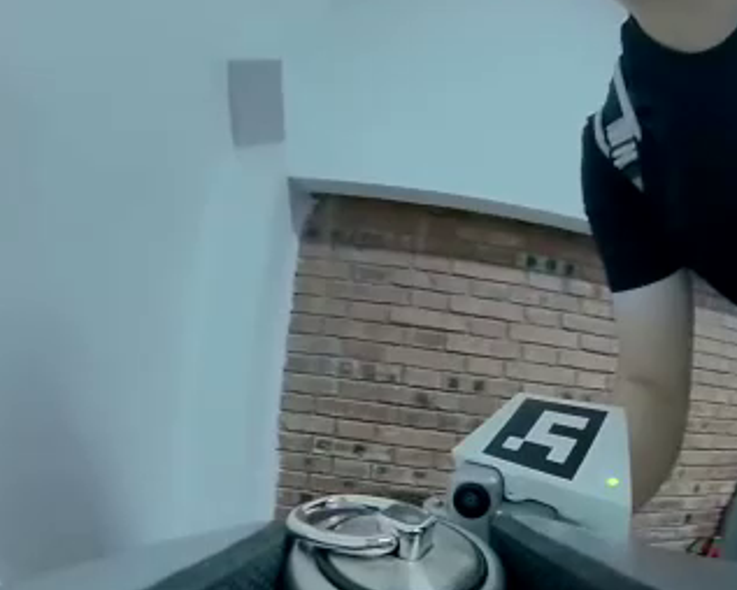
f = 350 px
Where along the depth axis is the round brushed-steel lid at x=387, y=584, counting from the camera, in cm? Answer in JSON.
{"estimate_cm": 5.6}
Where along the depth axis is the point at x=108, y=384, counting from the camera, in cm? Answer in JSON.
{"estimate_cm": 51.8}
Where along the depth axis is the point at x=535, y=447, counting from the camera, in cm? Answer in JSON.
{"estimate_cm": 14.7}
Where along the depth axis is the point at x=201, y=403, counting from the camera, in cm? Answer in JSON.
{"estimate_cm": 75.7}
